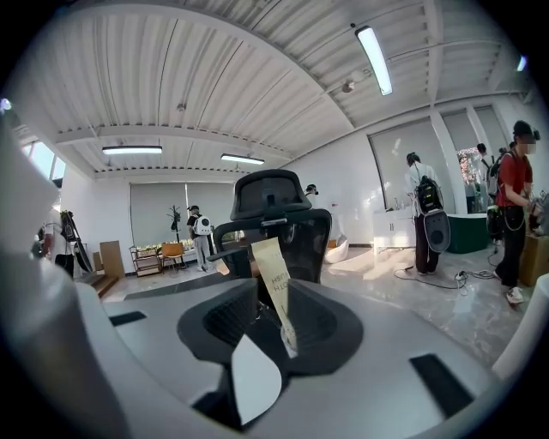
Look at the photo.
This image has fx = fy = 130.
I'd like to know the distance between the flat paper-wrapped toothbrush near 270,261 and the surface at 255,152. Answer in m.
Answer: 3.41
